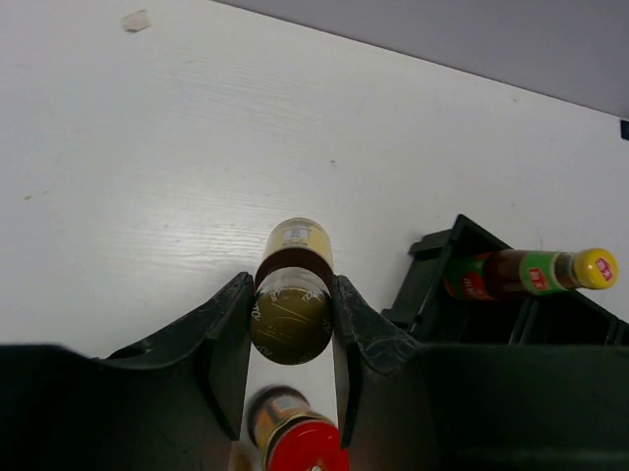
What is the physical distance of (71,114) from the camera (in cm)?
38.7

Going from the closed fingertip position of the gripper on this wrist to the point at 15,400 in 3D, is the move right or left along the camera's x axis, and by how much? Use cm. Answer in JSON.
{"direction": "left", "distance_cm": 2.1}

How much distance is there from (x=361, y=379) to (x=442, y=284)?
431 millimetres

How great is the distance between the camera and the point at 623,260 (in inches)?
22.47

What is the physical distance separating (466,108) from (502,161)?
8.9 centimetres

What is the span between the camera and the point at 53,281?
0.363m

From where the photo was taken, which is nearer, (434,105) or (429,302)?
(429,302)

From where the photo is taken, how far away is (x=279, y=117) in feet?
1.474

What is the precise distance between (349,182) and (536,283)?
224mm

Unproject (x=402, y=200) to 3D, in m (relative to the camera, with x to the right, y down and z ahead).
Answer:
(0.118, -0.048, 0.480)

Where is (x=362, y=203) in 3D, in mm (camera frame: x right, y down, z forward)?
(66, -43, 464)

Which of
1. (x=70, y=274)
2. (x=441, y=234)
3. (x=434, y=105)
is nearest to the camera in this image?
(x=70, y=274)

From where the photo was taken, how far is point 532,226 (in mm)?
532

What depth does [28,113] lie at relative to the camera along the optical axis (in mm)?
376

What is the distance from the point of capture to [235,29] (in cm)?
44.8

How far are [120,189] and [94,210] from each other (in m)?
0.032

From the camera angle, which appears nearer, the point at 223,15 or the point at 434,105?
the point at 223,15

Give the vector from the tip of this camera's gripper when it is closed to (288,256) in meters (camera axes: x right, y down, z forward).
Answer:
(-0.002, -0.010, 0.008)

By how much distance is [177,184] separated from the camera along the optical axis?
0.407 metres

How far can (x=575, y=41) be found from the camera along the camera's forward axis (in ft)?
1.527

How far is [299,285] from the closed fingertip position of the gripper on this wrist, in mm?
19

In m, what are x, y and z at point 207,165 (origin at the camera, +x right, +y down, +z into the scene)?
(-0.108, -0.080, 0.419)

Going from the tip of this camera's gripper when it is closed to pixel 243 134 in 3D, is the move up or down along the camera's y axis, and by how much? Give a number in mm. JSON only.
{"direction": "up", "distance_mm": 134}

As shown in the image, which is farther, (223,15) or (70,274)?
(223,15)

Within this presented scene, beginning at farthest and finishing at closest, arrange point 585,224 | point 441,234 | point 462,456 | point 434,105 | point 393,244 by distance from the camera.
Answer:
point 585,224, point 434,105, point 393,244, point 441,234, point 462,456

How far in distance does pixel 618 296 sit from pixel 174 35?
0.692m

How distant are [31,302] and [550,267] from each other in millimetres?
469
